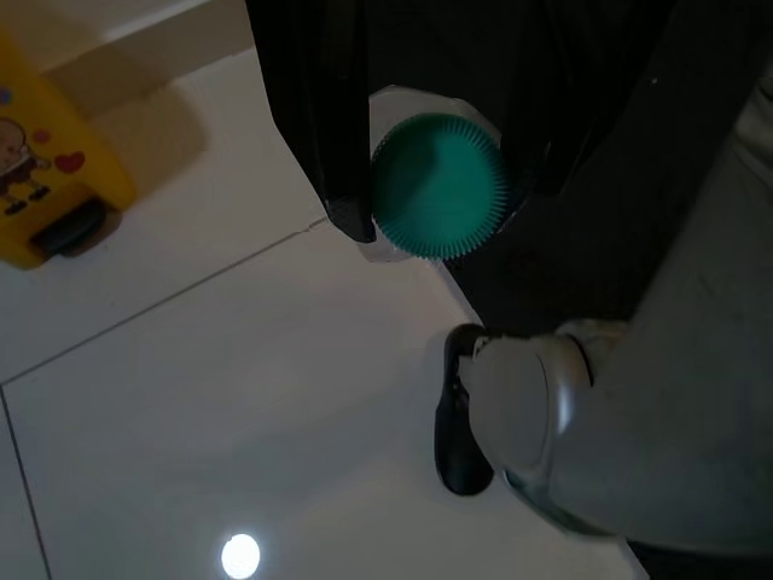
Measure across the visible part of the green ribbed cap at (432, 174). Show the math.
Real size: about 2.9 cm
Endpoints: (391, 128), (489, 238)
Size in pixels = sqrt((489 - 391)^2 + (238 - 128)^2) = 147 px
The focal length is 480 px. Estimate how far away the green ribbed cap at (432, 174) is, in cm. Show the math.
Distance = focal length * real size / size in pixels = 480 * 2.9 / 147 = 9.5 cm
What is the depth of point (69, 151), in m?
0.53
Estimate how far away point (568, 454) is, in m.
0.22
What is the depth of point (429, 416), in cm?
56.3
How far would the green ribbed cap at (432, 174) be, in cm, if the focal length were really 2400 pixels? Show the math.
Distance = focal length * real size / size in pixels = 2400 * 2.9 / 147 = 47.3 cm
